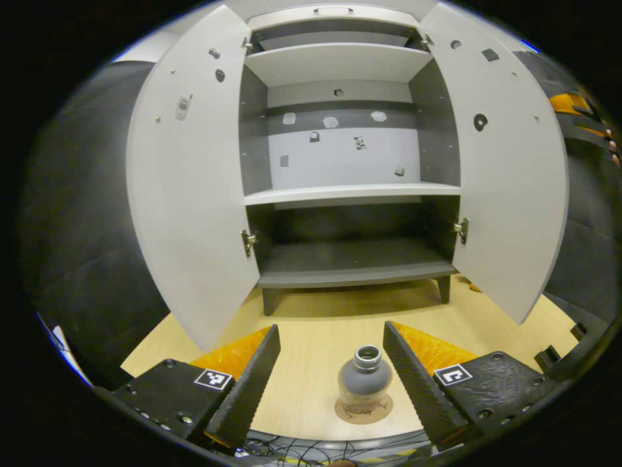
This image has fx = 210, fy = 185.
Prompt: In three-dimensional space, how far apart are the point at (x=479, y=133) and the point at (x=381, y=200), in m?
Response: 0.373

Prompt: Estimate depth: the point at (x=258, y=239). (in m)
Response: 0.460

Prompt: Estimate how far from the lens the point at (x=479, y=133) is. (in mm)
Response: 230

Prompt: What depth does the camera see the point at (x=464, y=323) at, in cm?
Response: 32.6

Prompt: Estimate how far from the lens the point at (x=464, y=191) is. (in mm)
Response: 318

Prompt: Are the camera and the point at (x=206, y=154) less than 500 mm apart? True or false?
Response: True

